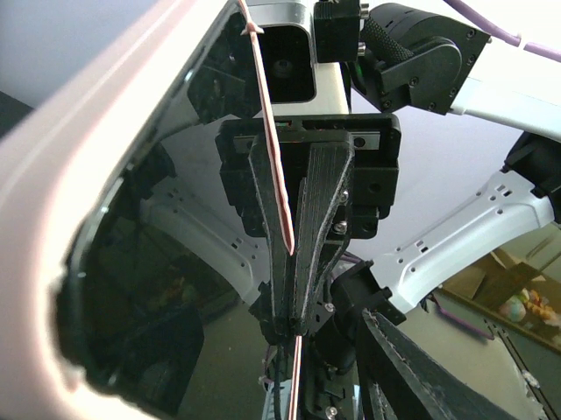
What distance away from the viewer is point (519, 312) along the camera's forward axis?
2993mm

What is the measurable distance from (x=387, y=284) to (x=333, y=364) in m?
0.142

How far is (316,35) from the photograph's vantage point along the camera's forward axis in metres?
0.123

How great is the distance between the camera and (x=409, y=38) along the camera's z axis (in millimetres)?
221

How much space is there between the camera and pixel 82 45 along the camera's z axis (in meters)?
0.625

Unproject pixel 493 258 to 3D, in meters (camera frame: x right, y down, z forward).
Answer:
(1.716, 0.376, 2.770)

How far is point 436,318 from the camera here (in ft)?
2.417

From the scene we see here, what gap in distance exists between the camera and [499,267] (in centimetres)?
280.2

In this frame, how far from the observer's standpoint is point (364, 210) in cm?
19.3

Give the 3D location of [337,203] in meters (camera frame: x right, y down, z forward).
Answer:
(0.024, -0.004, 0.150)

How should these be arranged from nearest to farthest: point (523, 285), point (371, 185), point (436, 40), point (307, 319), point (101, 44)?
point (307, 319) → point (371, 185) → point (436, 40) → point (101, 44) → point (523, 285)

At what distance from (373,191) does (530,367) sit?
2.841 feet

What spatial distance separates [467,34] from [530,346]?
3504mm

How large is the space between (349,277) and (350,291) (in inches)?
0.76

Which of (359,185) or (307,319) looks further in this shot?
(359,185)

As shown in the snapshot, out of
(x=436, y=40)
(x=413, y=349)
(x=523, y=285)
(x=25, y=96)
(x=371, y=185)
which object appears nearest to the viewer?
(x=413, y=349)

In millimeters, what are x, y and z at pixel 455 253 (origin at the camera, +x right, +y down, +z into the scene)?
(195, 46, 384)

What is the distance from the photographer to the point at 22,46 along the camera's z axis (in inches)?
25.05

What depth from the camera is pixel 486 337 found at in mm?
778

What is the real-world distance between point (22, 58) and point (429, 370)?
2.767 ft

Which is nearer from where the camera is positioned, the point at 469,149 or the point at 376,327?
the point at 376,327

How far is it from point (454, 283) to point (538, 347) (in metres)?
0.910
